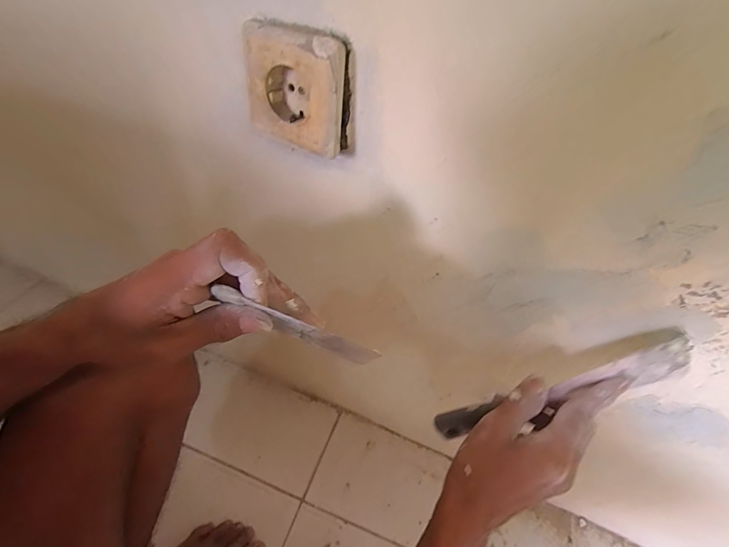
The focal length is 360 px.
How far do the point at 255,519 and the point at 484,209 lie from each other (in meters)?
0.675

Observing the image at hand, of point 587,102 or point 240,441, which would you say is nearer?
point 587,102

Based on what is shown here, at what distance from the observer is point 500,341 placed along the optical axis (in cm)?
36.7

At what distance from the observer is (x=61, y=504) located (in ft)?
0.981

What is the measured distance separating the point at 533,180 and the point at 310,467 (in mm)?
582

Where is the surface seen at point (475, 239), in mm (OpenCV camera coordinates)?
(93, -29, 293)

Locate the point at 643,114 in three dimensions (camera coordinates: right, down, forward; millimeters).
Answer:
(157, -89, 192)

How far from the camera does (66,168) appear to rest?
0.930 meters

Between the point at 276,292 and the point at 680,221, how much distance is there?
0.258 metres

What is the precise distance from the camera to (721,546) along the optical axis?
1.481 feet

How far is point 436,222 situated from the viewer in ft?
0.985

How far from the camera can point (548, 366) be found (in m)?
0.360

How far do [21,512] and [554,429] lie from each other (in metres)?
0.422

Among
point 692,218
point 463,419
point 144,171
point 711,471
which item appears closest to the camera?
point 692,218

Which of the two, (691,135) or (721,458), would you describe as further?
(721,458)

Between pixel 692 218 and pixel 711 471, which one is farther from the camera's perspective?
pixel 711 471

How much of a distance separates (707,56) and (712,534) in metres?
0.571

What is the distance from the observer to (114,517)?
1.014ft

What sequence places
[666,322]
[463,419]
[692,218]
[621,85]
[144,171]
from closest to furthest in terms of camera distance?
[621,85]
[692,218]
[666,322]
[463,419]
[144,171]

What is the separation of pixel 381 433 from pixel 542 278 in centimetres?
47.9

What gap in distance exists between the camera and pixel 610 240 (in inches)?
9.68

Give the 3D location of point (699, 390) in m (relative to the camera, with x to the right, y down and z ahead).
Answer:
(0.286, 0.099, 0.302)

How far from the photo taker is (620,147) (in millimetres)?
208
